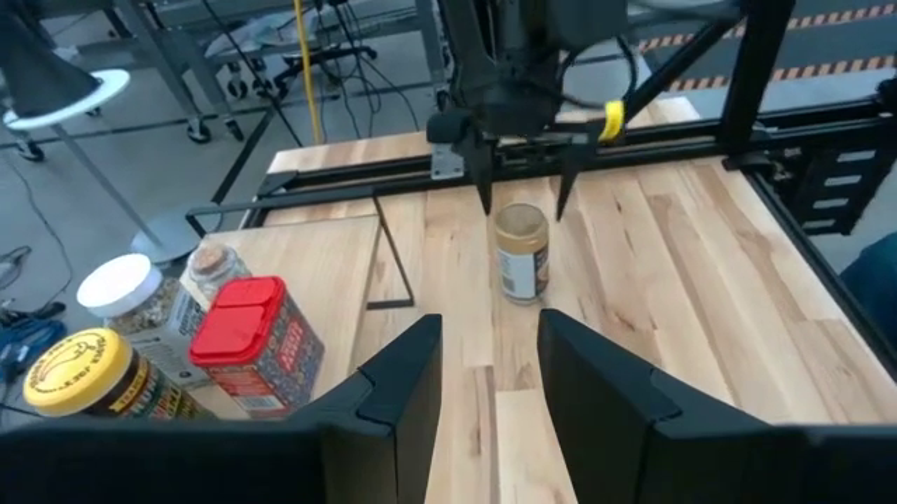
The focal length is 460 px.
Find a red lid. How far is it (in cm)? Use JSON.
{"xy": [234, 328], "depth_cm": 27.6}
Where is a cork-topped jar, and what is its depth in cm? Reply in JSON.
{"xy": [216, 266], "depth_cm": 36.0}
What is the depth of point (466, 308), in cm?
54.8
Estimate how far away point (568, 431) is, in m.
0.09
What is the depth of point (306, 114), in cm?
260.7
